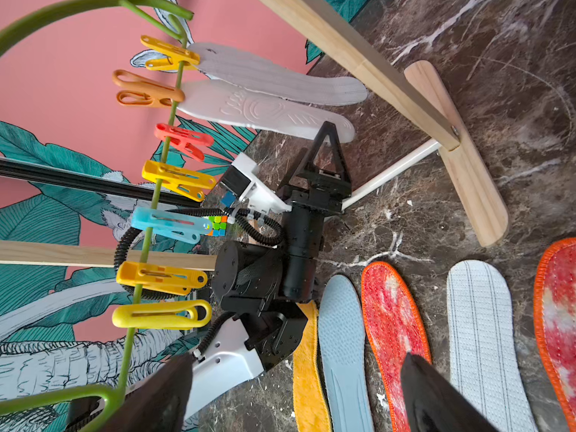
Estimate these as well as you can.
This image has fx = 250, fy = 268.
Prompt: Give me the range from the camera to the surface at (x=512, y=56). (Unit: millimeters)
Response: The depth is 246 millimeters.

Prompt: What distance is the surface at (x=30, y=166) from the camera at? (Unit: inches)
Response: Estimated at 28.3 inches.

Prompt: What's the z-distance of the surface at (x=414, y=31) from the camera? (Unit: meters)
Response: The depth is 0.338 meters.

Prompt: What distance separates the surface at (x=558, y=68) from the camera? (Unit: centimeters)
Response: 21.8 centimeters.

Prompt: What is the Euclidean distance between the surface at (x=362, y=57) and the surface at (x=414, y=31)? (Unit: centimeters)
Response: About 25.5 centimeters.

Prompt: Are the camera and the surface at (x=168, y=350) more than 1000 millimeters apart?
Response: no

